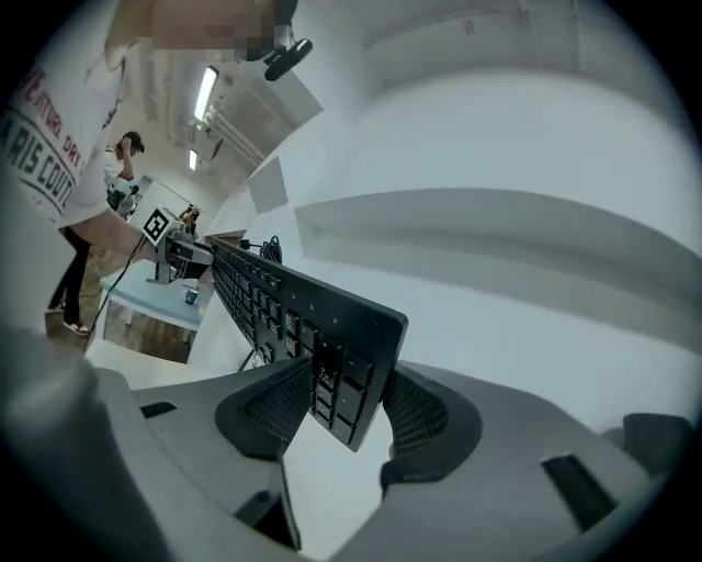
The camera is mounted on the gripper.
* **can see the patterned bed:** No.
* **keyboard pixel:** (318, 330)
* **closer one (the surface at (399, 409), the surface at (423, 229)):** surface at (399, 409)
